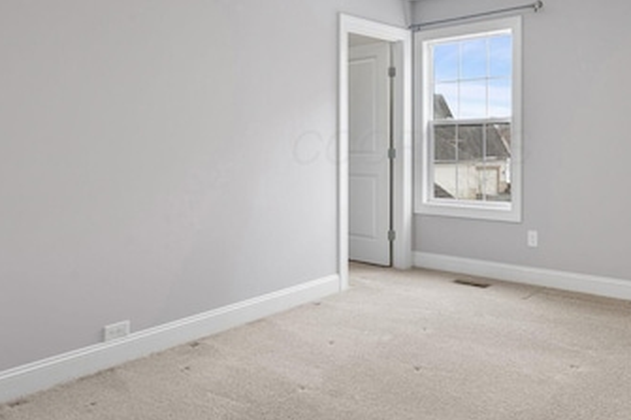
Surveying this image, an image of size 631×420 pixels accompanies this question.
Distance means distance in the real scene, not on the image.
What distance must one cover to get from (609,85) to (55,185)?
358 cm

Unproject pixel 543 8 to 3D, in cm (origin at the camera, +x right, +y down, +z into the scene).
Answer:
(179, -158, 424)

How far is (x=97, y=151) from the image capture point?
3303 millimetres

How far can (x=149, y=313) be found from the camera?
3.60 metres

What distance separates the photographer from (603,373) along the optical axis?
2857 mm

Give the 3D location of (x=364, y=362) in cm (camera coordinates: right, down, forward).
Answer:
(28, 81, 324)

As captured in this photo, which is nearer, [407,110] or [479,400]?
[479,400]

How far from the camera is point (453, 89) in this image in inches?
199

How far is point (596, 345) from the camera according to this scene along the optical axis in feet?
10.6

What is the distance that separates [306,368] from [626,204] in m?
2.53

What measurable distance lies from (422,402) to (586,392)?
773 mm

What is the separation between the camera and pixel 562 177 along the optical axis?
14.1 ft

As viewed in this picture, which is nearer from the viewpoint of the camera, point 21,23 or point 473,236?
point 21,23

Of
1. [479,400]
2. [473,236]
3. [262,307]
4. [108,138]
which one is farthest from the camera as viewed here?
[473,236]

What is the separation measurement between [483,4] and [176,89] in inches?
104

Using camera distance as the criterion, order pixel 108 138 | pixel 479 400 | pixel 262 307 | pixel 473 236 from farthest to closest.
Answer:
pixel 473 236 > pixel 262 307 > pixel 108 138 > pixel 479 400

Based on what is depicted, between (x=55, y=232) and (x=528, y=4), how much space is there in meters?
3.59

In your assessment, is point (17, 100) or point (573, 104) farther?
point (573, 104)

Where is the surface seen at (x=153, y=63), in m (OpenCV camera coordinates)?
(-0.91, -0.86, 3.48)

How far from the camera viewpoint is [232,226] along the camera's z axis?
13.0 ft

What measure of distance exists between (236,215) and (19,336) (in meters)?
1.34

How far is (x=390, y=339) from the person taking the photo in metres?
3.56

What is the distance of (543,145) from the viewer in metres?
4.39
